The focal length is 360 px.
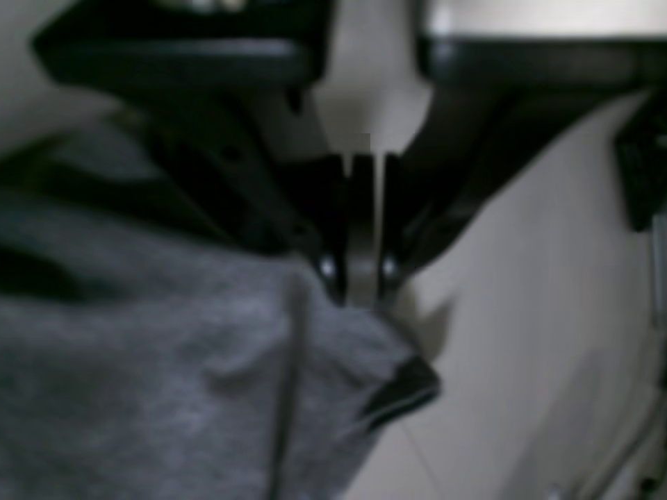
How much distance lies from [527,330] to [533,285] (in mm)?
46

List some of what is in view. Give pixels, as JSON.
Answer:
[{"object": "T-shirt", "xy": [133, 389]}]

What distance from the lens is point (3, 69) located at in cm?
14.3

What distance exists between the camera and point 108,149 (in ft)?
0.484

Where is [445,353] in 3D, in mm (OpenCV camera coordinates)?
(90, 85, 281)

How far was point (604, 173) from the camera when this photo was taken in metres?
0.419

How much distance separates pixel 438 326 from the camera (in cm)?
27.6

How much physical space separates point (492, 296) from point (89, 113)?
0.303m

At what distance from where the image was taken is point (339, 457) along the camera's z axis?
0.207 m

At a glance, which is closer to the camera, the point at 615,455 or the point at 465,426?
the point at 465,426

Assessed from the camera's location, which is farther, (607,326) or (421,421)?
(607,326)

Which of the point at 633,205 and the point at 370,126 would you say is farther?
the point at 633,205

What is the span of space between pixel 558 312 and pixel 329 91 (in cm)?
34.0

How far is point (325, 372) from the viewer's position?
0.203 m

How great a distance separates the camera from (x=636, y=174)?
1.388 feet

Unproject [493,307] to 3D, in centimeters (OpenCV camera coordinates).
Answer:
(14.6, 5.4, 31.5)

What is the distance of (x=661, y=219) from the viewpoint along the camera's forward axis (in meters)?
0.476

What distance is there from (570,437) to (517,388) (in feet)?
0.443
